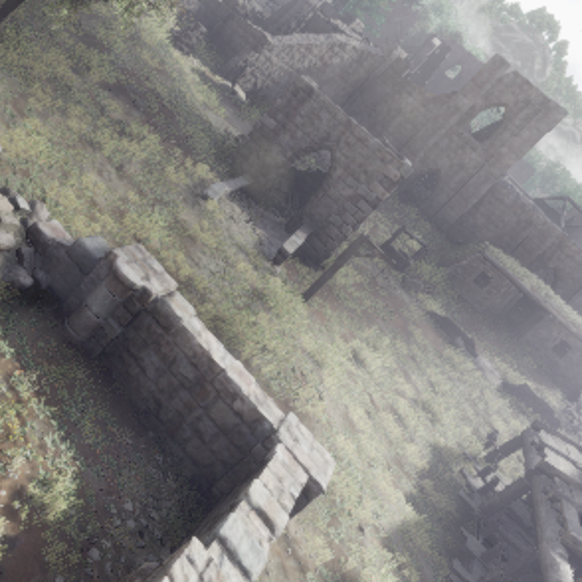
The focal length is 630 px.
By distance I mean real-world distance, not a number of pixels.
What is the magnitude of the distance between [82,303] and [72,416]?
2342mm

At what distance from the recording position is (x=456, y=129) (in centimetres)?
4493

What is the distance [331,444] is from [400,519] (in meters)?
2.84

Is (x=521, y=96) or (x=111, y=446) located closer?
(x=111, y=446)

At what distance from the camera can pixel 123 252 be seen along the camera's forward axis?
12.6 meters

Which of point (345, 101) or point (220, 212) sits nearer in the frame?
point (220, 212)

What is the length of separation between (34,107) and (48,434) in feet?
36.0

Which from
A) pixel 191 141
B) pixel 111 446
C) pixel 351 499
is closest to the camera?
pixel 111 446

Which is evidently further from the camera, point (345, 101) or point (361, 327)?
point (345, 101)

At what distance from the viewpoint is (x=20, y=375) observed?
11.0 metres

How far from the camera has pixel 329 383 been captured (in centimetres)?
1945

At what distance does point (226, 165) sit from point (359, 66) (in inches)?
856

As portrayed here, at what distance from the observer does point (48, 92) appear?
18.7 m

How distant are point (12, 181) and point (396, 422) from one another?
15359mm

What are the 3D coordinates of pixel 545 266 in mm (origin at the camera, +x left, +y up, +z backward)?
(-16638, 2068, -46294)

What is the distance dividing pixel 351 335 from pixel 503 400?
36.1 feet

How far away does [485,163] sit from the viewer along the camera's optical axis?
45213mm

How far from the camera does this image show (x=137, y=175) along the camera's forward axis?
19411 mm

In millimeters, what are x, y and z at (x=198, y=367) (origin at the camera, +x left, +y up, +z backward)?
(1857, -1434, -12553)

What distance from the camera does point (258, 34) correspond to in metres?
38.4

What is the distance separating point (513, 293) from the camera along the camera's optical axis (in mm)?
39321

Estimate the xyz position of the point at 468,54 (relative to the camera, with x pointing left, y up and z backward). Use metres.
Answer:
(-17.81, 24.60, -66.44)

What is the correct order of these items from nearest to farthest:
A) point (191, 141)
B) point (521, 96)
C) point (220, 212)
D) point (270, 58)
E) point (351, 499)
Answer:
point (351, 499) → point (220, 212) → point (191, 141) → point (270, 58) → point (521, 96)
